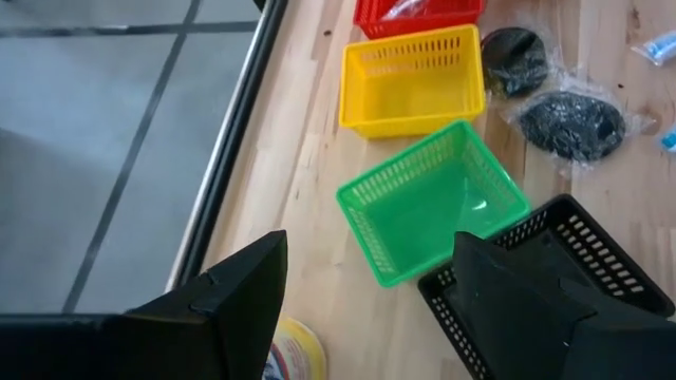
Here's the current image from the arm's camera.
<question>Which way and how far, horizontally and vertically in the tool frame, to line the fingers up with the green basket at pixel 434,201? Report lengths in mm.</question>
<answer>right 93 mm, down 81 mm</answer>
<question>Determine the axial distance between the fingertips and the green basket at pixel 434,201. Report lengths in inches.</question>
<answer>around 10.1 in</answer>
